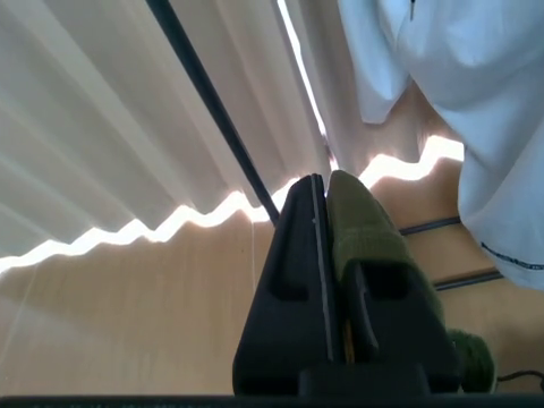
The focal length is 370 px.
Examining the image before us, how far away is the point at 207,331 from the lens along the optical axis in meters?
0.985

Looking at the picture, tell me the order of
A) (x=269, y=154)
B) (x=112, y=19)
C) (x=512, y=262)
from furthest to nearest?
(x=269, y=154), (x=112, y=19), (x=512, y=262)

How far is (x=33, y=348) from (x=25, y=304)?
0.175m

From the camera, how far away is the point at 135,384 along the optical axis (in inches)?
37.92

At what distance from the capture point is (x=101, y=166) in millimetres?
1043

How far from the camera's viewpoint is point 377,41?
1.954ft

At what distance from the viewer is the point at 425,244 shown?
896 millimetres

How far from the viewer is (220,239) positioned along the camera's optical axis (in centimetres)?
114.3

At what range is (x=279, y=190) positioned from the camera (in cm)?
114.8

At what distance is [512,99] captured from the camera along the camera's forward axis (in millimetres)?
409

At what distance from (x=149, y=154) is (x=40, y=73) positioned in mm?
299

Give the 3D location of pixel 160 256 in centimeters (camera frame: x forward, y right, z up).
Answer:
(117.8, -34.7, -16.6)

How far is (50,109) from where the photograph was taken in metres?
0.905

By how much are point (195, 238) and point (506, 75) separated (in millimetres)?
964

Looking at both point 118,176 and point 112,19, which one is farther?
point 118,176

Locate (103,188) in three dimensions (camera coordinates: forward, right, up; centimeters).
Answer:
(109.8, -48.6, 4.4)

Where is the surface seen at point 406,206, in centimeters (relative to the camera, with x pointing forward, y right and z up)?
(98.1, 37.0, -0.8)

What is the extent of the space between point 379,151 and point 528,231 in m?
0.577

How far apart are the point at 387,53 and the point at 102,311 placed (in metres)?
1.045

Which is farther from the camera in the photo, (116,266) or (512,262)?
(116,266)

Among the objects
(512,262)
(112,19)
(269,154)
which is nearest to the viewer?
(512,262)

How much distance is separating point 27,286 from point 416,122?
133.9 cm
